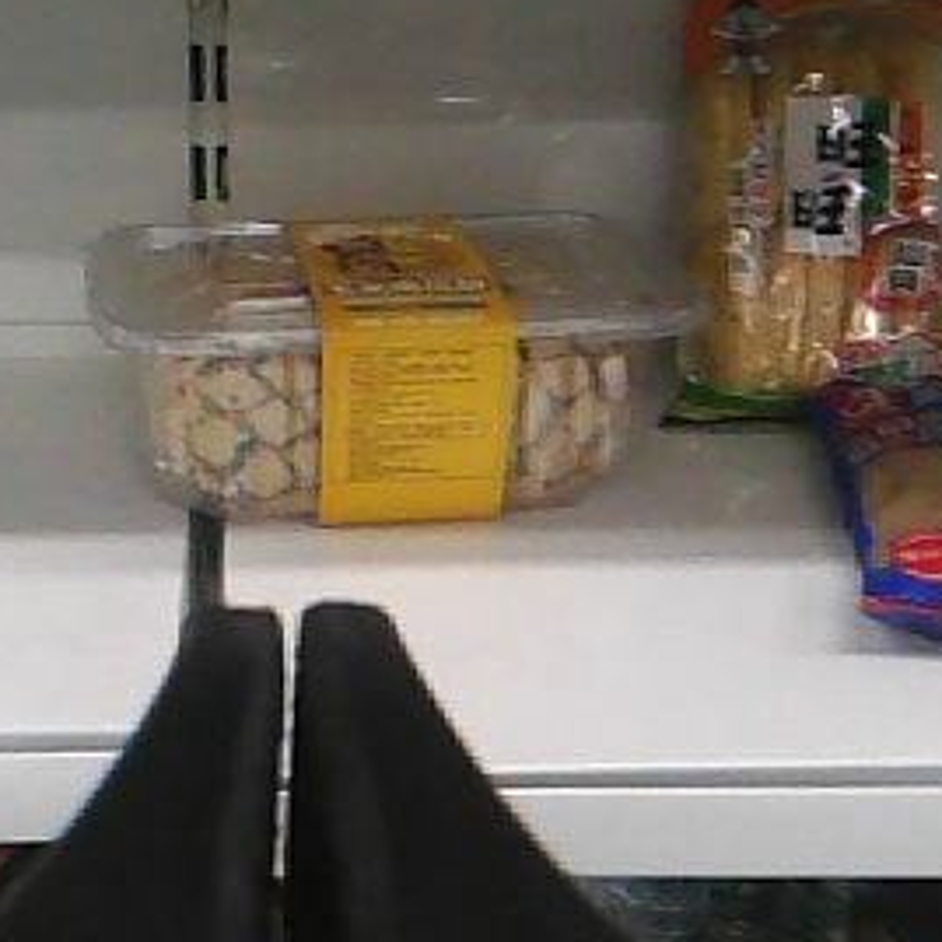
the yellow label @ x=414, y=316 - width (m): 0.071
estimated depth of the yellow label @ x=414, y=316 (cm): 63.4
